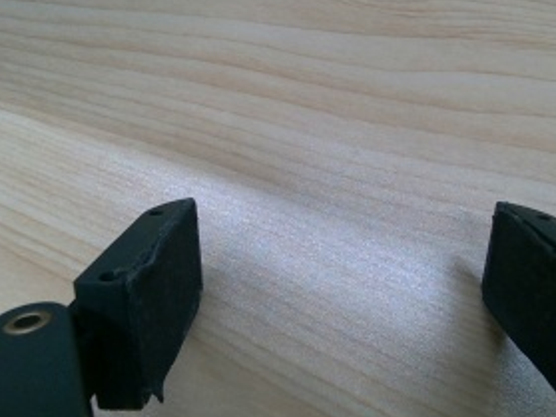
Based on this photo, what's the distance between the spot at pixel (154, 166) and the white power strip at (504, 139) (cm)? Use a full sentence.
No white power strip in view, so I can't say.

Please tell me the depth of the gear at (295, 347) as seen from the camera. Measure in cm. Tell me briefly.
The camera can't see the gear from here.

Based on this photo, what's the distance between the spot at pixel (289, 136) and the spot at pixel (509, 110) (cm)? Tell me briefly.
They're about 7 centimetres apart.

The spot at pixel (104, 318) — depth (cm)? Tell me briefly.
Roughly 6 centimetres from the viewpoint.

